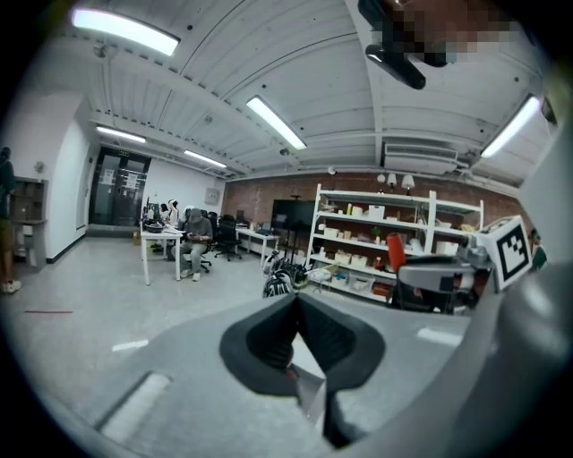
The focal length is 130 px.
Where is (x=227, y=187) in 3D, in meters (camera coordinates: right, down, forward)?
(-2.644, -1.645, 5.179)

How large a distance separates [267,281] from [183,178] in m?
4.567

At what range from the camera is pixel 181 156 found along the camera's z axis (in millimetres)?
3117

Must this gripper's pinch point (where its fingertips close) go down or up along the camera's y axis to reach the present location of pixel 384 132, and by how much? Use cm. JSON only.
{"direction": "up", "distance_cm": 146.1}

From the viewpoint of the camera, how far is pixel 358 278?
6.913ft

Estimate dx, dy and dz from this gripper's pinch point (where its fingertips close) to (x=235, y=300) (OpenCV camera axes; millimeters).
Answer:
(-795, 975, 1584)

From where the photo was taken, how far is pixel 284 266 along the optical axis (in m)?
2.568

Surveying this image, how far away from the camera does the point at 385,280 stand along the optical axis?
2.057 m

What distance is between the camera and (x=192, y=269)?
194.8cm

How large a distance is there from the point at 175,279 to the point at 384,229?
3695 mm

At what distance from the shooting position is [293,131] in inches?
71.77

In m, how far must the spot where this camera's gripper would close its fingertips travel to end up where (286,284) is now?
1.885

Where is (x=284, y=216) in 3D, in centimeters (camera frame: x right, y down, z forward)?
(-18.5, -24.8, 325.5)

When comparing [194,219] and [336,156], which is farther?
[336,156]

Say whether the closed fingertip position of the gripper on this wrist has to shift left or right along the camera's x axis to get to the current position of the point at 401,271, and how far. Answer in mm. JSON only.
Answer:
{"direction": "right", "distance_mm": 154}

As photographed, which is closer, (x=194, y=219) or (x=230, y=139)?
(x=194, y=219)

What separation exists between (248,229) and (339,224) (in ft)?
8.546

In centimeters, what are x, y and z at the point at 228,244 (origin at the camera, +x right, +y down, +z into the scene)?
(-167.0, 46.5, 338.2)

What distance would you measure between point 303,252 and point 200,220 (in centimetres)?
230.1

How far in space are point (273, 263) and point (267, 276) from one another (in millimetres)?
309

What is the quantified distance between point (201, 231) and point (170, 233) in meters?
0.562

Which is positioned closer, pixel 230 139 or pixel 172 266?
pixel 172 266

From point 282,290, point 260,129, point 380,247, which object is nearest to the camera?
point 282,290

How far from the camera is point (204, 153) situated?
3.142 m

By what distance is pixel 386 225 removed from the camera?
2231mm

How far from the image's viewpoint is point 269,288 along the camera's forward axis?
5.619 ft

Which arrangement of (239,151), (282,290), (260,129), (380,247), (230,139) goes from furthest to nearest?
(239,151)
(230,139)
(260,129)
(380,247)
(282,290)
